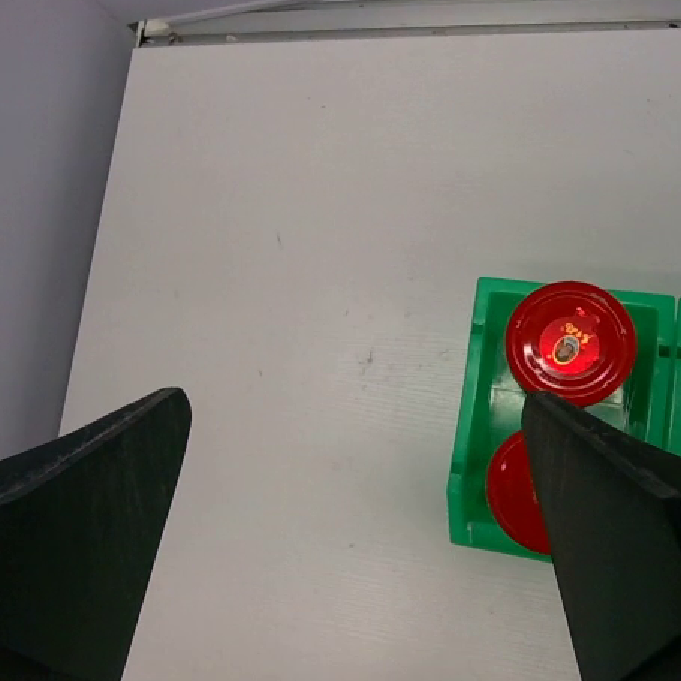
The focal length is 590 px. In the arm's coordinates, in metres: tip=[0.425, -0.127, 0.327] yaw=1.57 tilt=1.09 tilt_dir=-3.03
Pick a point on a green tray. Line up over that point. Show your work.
Green tray: pixel (472, 416)
Where the gripper would land: (457, 434)
Gap right in the picture ≈ 0.016 m
Gap up in the picture ≈ 0.008 m
Picture right, in the arm's axes = (cos(yaw), sin(yaw)) = (cos(1.57), sin(1.57)) = (0.001, 1.000)
Picture up, in the arm's axes = (-sin(yaw), cos(yaw)) = (-1.000, 0.001)
Move = gap right * picture right + gap up * picture up = 0.016 * (0.001, 1.000) + 0.008 * (-1.000, 0.001) = (-0.008, 0.016) m
Target = tip + move = (0.425, -0.127) + (-0.008, 0.016) = (0.417, -0.111) m
Length of the move = sqrt((-0.008)^2 + 0.016^2) = 0.018 m
Lined up before moving (within 0.02 m)? 0.018 < 0.02, so yes
